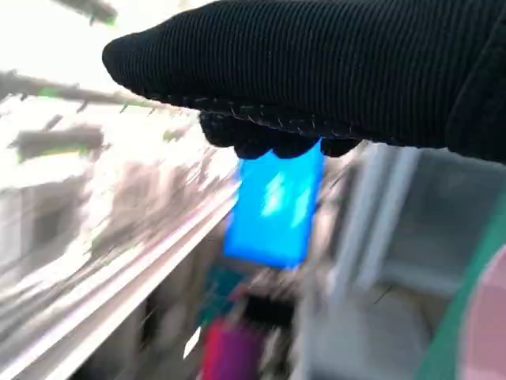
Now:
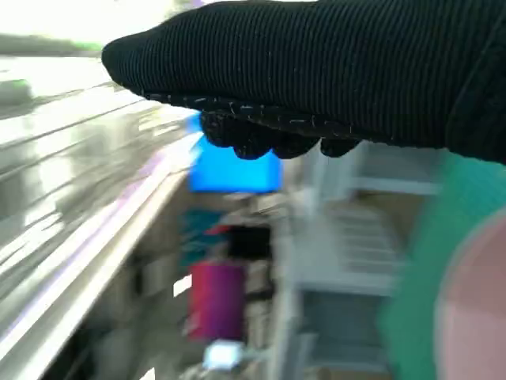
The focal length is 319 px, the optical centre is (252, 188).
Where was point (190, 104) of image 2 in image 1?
on the gripper
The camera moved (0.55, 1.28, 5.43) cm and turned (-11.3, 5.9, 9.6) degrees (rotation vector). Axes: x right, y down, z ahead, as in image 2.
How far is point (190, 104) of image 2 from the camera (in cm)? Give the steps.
Match in image 1: it moves with the camera, so can't triangulate
Depth: about 7.2 cm
